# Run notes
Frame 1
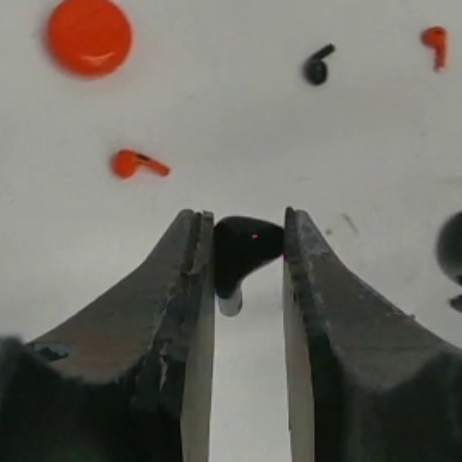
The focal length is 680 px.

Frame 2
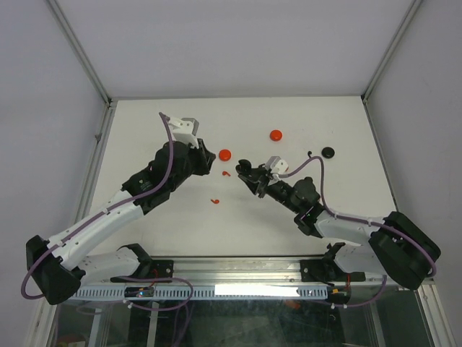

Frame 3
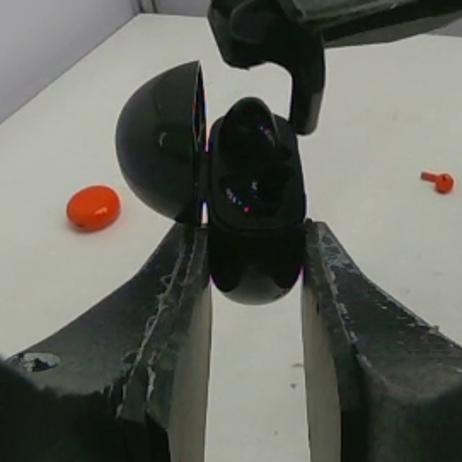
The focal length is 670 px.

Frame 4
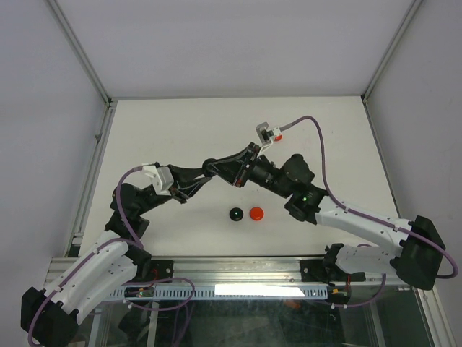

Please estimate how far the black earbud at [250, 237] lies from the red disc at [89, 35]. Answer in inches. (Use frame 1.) 10.6 inches
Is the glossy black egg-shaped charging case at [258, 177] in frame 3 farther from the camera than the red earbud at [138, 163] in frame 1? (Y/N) N
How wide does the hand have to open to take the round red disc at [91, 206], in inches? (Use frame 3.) 2.0 inches
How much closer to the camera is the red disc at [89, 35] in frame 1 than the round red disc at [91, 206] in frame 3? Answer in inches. 8.7 inches
